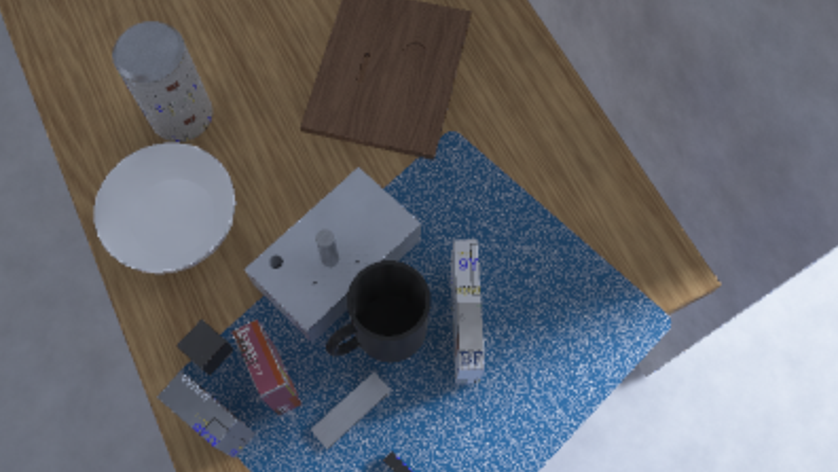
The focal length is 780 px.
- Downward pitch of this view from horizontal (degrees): 69
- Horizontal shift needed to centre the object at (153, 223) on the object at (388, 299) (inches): 9.6
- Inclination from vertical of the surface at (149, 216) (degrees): 90
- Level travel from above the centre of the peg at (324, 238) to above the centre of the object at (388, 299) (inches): 3.0
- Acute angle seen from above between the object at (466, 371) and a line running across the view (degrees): 88
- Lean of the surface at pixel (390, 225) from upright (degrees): 90
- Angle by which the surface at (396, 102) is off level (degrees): 0
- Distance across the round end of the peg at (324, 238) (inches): 0.6
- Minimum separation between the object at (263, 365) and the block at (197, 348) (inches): 0.8
